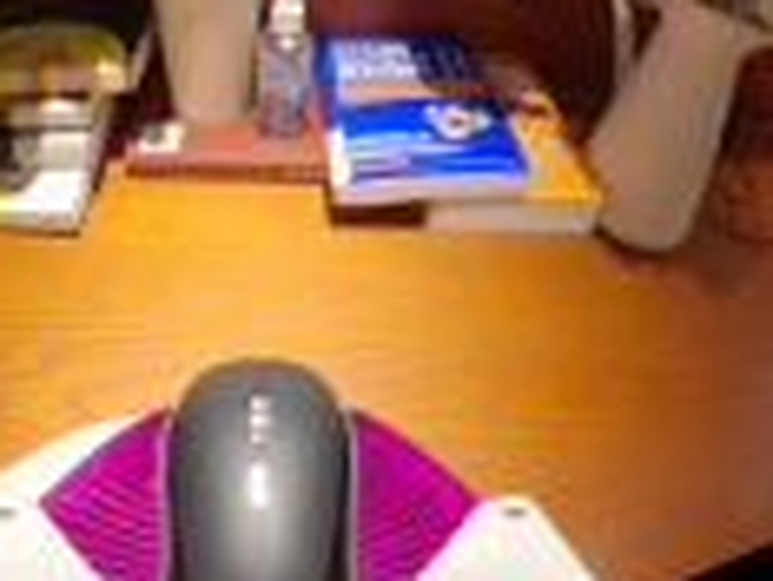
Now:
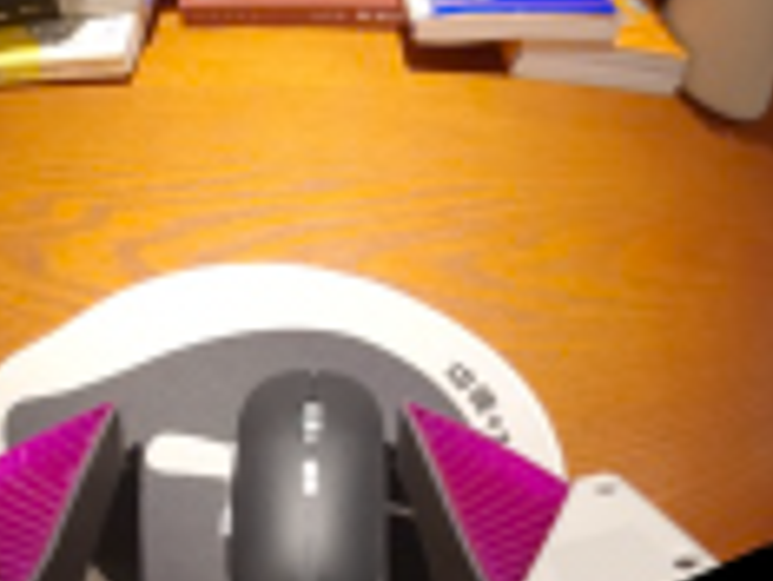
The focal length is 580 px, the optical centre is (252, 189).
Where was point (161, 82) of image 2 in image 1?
[106, 237]
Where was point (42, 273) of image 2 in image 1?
[3, 412]
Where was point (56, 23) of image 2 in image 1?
[13, 173]
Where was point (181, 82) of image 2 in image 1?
[124, 236]
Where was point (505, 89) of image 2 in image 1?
[418, 242]
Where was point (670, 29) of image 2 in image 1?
[587, 170]
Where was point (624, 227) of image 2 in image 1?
[519, 373]
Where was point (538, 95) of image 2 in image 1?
[449, 247]
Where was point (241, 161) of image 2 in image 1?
[173, 318]
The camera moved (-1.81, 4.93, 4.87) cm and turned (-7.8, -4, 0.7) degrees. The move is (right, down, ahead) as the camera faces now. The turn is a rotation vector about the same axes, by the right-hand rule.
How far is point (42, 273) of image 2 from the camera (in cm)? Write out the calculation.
Match in image 1: (3, 412)
Lens distortion: too large to triangulate
Depth: about 28.7 cm
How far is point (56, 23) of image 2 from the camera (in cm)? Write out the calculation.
Match in image 1: (13, 173)
Lens distortion: too large to triangulate
Depth: about 38.8 cm
